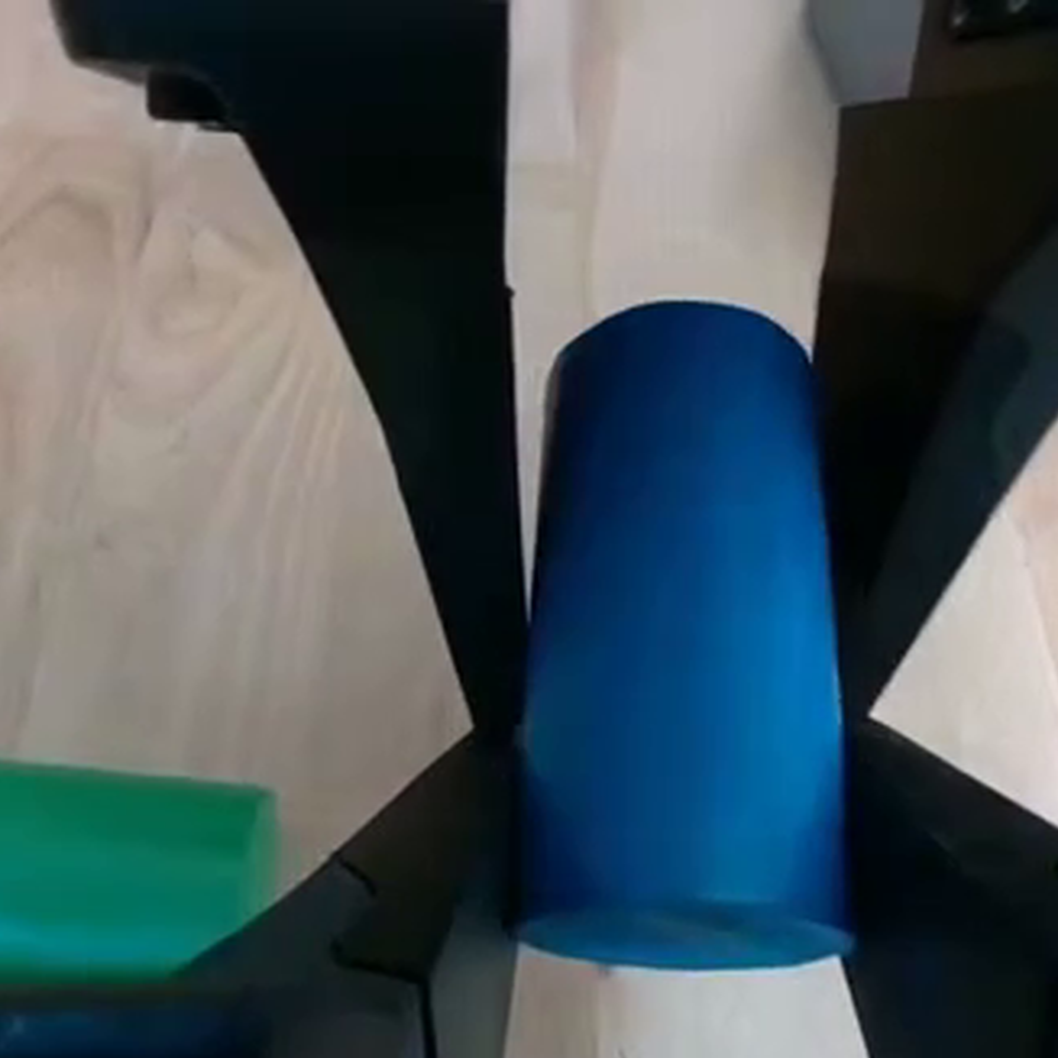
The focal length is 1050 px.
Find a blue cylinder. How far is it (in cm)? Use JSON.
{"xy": [687, 668], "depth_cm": 8.9}
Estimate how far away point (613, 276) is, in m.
0.235
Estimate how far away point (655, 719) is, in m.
0.087
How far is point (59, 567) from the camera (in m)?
0.179
